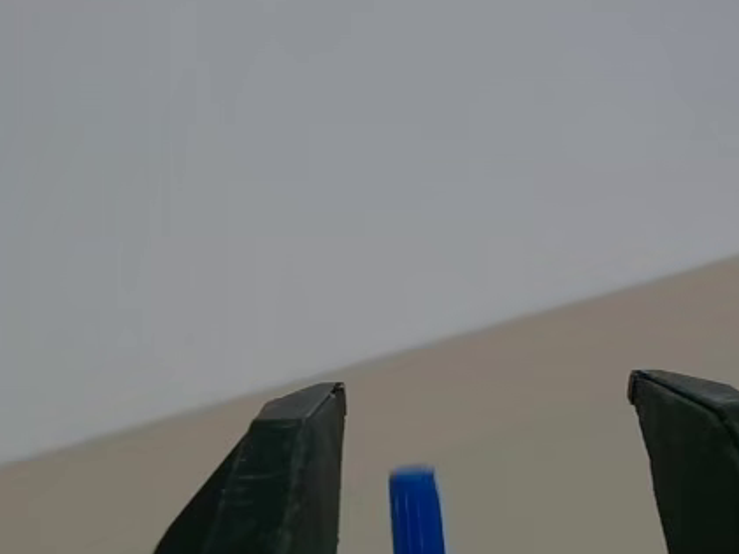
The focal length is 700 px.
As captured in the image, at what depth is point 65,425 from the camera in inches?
22.47

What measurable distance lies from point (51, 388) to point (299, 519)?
0.558 meters

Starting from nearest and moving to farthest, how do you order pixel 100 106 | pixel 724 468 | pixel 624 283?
pixel 724 468, pixel 100 106, pixel 624 283

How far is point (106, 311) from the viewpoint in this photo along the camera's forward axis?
559mm

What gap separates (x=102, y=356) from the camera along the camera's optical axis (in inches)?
22.30

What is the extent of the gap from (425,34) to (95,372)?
0.383 metres

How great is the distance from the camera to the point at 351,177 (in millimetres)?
587

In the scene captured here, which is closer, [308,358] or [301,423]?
[301,423]

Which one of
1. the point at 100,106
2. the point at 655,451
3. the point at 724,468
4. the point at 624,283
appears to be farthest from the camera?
the point at 624,283

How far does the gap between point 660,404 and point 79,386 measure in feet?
1.814

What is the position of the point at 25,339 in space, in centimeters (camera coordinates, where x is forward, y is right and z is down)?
(54.9, -26.4, 4.9)

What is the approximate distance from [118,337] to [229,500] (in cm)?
53.4

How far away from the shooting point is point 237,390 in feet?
1.976

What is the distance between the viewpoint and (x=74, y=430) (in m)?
0.574

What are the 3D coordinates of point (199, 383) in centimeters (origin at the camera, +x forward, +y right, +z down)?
(59.2, -14.3, 9.0)

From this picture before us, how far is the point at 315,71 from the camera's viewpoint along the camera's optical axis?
561 millimetres

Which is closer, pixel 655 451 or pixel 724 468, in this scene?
pixel 724 468

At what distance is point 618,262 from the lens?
685 mm

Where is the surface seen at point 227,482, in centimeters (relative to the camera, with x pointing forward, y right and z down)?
(6.9, -1.4, 2.1)

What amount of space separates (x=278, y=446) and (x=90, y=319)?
527 millimetres

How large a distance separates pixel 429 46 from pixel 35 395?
16.63 inches

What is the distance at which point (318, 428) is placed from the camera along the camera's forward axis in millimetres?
81

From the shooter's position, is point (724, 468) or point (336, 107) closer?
point (724, 468)
